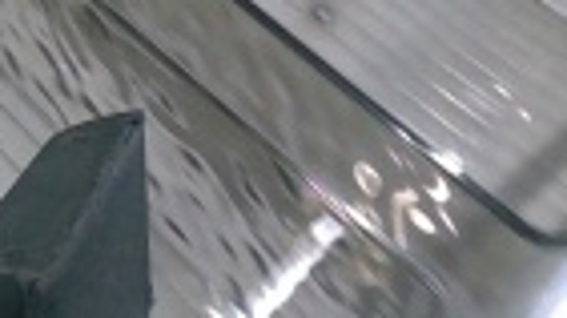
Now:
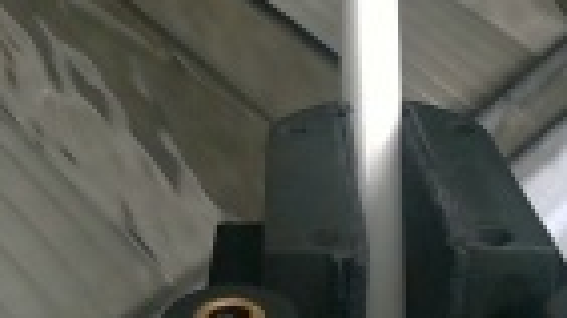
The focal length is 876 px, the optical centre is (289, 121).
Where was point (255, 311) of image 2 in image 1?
on the gripper
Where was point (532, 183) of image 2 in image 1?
out of view
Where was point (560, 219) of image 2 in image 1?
out of view
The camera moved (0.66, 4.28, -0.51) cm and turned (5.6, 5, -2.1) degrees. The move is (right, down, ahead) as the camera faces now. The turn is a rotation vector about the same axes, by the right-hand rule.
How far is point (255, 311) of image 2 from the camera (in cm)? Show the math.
In image 1: it moves with the camera, so can't triangulate
Estimated depth ~ 7.0 cm
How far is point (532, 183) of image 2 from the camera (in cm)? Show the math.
In image 1: out of view, so can't triangulate
Estimated depth ~ 28.9 cm
